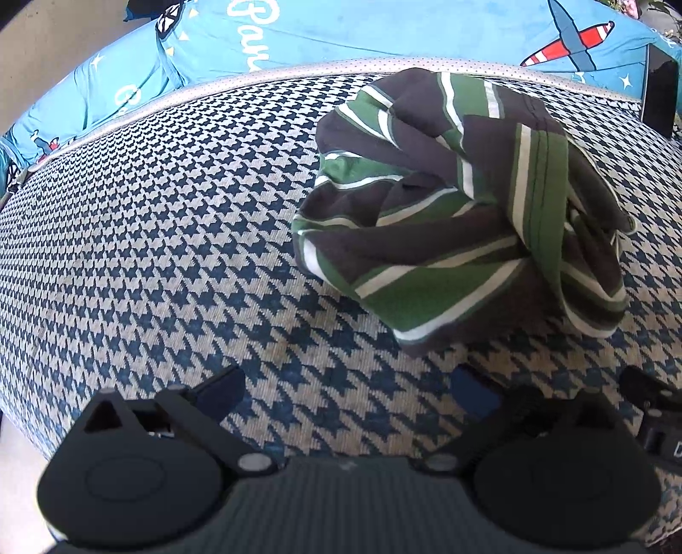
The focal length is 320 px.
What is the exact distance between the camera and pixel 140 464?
0.050 meters

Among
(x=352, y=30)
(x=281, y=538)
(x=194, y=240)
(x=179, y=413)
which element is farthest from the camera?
(x=352, y=30)

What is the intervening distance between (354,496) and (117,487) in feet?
0.158

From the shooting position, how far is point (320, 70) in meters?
0.295

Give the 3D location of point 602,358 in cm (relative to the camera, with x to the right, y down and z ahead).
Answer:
(13.7, 3.5, 12.8)

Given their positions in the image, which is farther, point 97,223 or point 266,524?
point 97,223

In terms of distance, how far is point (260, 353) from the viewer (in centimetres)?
15.6

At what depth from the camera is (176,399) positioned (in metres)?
0.084

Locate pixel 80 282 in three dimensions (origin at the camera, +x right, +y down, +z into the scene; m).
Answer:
(-0.233, -0.010, 0.203)

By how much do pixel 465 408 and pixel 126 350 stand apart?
0.197 m

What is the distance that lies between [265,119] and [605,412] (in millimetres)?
317

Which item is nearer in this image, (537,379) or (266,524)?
(266,524)

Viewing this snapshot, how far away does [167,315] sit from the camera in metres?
0.175

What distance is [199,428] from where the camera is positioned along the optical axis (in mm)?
70

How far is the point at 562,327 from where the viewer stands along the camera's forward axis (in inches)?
5.52

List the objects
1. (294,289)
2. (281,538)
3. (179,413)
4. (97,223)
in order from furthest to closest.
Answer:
(97,223) → (294,289) → (179,413) → (281,538)

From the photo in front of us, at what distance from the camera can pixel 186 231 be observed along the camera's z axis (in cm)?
20.5

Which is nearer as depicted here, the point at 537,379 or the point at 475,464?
the point at 475,464

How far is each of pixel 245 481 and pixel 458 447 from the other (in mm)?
47

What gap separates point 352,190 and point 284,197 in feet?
0.157

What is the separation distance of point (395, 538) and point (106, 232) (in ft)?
1.014

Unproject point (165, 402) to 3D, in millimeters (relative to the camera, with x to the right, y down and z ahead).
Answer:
(-55, 33, 80)

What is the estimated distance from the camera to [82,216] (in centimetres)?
24.8
